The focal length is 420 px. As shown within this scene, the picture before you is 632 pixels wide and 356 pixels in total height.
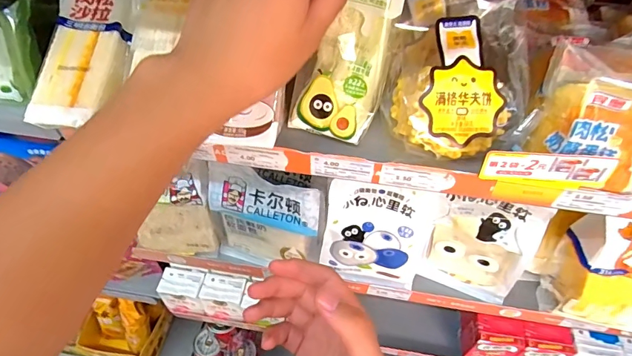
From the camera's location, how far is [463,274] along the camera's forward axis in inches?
21.08

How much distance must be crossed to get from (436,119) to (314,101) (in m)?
0.104

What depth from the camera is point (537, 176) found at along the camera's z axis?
1.058 ft

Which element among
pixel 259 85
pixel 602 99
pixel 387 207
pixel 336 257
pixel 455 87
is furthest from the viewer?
pixel 336 257

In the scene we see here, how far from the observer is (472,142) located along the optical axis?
34.3 cm

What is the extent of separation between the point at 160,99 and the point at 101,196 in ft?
0.196

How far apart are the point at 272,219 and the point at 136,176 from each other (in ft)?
0.896

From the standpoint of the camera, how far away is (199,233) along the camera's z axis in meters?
0.533

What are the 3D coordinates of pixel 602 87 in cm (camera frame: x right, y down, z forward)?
(19.2, -6.1, 28.1)

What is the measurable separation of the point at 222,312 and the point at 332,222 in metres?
0.330

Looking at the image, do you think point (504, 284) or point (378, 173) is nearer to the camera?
point (378, 173)

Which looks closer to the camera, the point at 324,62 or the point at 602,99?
the point at 602,99

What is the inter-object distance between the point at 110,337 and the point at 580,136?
0.884m

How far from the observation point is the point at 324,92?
0.360 meters

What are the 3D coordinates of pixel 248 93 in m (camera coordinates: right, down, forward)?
(-0.040, -0.050, 0.248)

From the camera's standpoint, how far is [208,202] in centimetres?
49.4

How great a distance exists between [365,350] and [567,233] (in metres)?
0.344

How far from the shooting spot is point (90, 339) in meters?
0.854

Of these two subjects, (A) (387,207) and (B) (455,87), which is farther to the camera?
(A) (387,207)

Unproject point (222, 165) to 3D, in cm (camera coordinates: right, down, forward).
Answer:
(-10.5, -1.4, 47.2)

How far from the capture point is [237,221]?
50.9 centimetres

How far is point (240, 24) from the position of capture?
241 mm

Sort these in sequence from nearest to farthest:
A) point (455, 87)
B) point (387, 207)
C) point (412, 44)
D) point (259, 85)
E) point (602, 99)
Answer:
point (259, 85)
point (602, 99)
point (455, 87)
point (412, 44)
point (387, 207)
